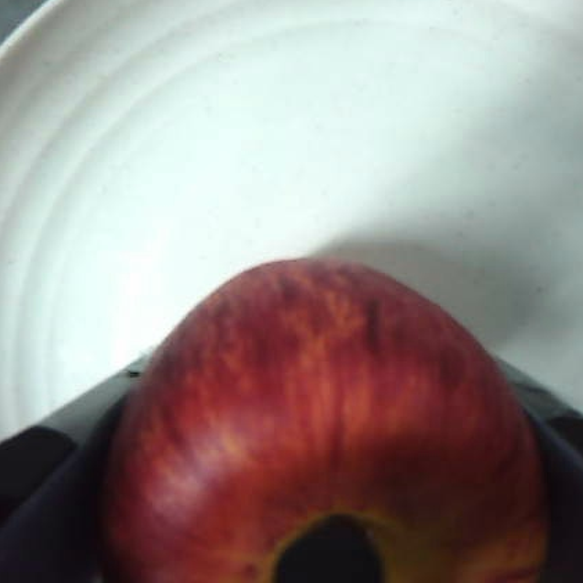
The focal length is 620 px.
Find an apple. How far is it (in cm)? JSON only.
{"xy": [317, 396], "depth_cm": 7.8}
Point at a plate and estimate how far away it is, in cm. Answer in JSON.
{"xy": [493, 111], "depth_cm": 14.2}
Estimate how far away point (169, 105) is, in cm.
14.8
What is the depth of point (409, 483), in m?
0.078
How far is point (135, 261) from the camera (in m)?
0.149
